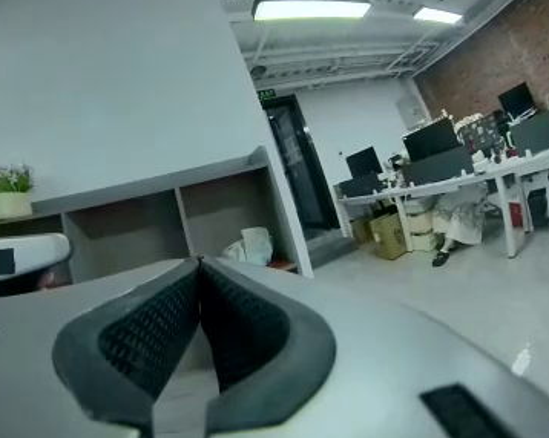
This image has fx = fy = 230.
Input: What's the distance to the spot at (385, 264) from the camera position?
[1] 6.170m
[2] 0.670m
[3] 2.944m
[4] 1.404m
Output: 3
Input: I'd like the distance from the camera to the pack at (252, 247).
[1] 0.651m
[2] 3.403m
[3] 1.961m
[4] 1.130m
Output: 1
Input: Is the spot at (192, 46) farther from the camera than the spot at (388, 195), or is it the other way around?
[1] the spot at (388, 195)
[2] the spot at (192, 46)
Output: 1
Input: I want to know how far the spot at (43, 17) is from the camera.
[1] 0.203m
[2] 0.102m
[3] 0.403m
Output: 3
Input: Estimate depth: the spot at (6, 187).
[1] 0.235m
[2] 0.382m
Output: 2
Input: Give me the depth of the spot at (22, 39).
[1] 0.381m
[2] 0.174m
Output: 1
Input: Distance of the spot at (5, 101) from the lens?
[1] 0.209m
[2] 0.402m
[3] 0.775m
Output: 2
